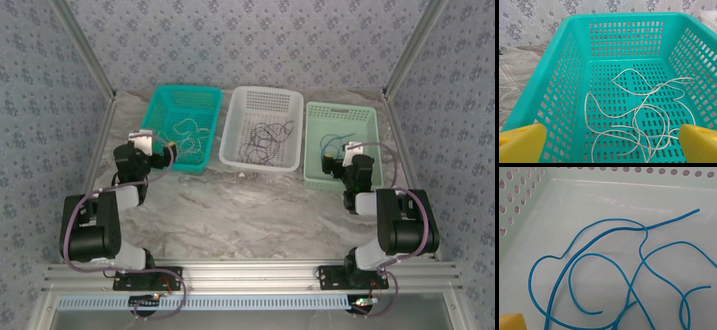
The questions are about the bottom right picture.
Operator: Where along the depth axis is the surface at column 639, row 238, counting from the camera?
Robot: about 204 mm
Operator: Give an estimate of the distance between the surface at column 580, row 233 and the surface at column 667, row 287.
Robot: about 102 mm
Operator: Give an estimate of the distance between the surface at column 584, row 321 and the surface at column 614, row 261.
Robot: about 60 mm
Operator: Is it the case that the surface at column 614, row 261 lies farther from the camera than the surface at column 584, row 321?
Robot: yes
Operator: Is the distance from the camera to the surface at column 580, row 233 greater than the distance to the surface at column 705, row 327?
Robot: yes
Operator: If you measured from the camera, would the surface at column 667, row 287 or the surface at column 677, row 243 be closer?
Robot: the surface at column 667, row 287
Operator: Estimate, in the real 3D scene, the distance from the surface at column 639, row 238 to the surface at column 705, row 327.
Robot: about 99 mm
